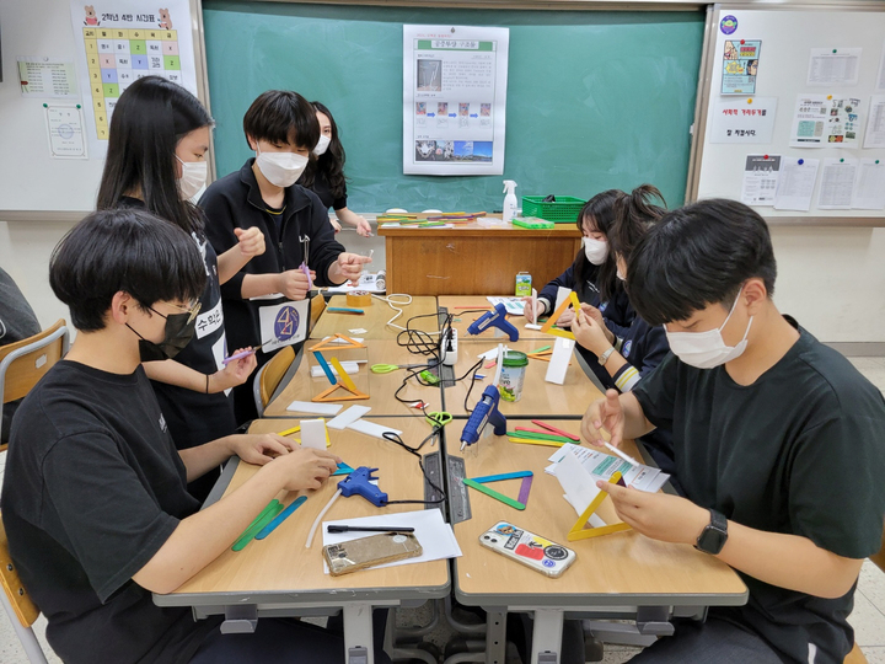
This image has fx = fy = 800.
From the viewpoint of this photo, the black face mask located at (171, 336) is 1.29 metres away.
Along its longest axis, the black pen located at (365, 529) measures 0.14 metres.
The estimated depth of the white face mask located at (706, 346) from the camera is 1.29 metres.
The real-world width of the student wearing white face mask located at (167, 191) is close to 0.36 metres.
